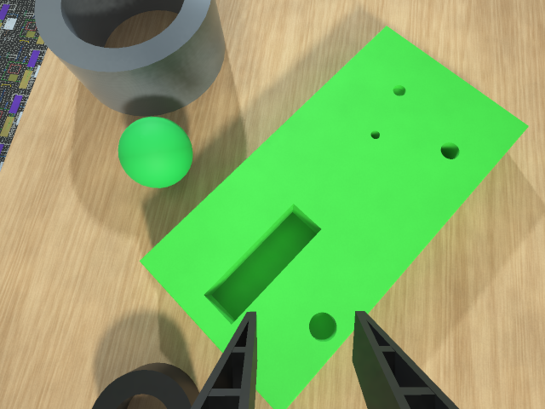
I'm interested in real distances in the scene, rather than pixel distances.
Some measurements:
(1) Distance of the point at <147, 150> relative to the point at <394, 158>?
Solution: 13.9 cm
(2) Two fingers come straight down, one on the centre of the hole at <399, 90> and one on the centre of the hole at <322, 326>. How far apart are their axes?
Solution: 14.6 cm
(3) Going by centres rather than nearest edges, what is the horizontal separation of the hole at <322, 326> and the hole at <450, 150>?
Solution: 12.4 cm
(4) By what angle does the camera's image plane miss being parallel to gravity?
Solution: 75 degrees
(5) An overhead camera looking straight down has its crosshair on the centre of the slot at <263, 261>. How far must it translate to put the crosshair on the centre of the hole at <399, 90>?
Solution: 13.3 cm
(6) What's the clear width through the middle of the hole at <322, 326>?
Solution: 1.4 cm
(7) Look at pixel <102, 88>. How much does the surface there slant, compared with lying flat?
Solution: 90 degrees
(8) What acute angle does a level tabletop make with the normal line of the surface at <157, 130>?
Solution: 67 degrees
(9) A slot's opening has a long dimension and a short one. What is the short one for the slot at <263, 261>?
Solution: 2.1 cm
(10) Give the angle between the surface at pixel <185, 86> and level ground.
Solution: 90 degrees
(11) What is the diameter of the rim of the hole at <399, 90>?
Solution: 0.8 cm
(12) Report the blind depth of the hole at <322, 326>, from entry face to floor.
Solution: 0.8 cm
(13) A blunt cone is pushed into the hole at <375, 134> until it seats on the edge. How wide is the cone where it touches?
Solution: 0.5 cm
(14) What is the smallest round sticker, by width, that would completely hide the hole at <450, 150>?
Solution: 1.1 cm
